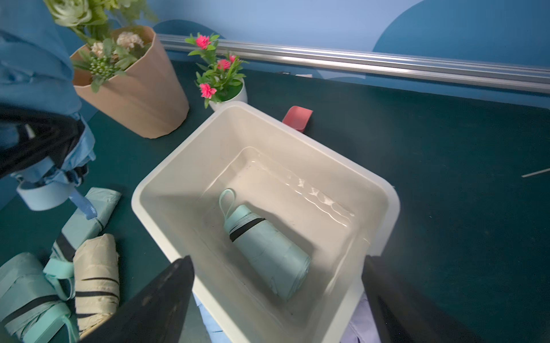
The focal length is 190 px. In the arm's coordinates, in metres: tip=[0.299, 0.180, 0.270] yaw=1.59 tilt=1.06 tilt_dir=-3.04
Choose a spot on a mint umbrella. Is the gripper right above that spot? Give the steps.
Mint umbrella: at (264, 246)
Spot straight below the gripper: (300, 293)
Error right in the image ~ -0.054 m
Error up in the image ~ 0.060 m
Image right, in the arm's axes = (cos(yaw), sin(yaw)) = (cos(1.59), sin(1.59)) = (-0.019, 1.000)
Image up, in the arm's axes = (-sin(yaw), cos(yaw)) = (-1.000, -0.019)
Move = error right * image right + error up * image up = -0.054 * (-0.019, 1.000) + 0.060 * (-1.000, -0.019) = (-0.059, -0.055) m
Target = tip + move = (0.299, 0.180) + (-0.059, -0.055) = (0.240, 0.125) m
Length of the move = sqrt((-0.059)**2 + (-0.055)**2) = 0.081 m
Lined up (within 0.02 m)? 0.081 >= 0.02, so no
